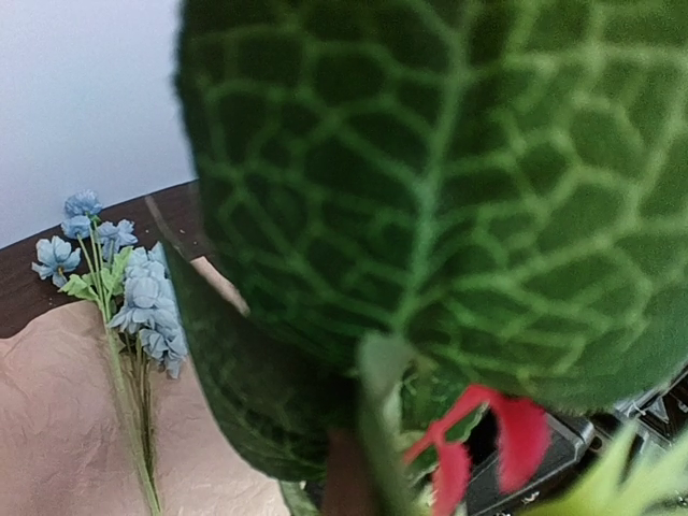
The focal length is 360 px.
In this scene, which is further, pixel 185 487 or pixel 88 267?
pixel 88 267

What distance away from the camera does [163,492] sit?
0.243m

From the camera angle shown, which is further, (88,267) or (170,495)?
(88,267)

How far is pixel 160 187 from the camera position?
2.010ft

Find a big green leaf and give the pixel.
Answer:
(452, 194)

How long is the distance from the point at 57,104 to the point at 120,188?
0.667 ft

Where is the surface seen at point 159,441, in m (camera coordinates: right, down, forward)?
(-0.182, 0.162, 0.278)

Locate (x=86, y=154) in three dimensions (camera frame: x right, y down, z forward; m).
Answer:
(-0.405, -0.172, 0.426)

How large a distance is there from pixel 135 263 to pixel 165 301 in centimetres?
9.4

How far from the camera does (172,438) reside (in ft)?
0.940

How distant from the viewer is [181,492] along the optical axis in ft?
0.820

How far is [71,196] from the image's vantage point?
435mm

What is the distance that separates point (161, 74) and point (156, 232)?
0.850 ft

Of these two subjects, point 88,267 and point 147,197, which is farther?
point 147,197

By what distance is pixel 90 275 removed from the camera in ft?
1.214

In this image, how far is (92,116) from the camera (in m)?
0.402

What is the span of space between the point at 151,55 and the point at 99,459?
539 mm

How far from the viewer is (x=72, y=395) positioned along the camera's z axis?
256mm
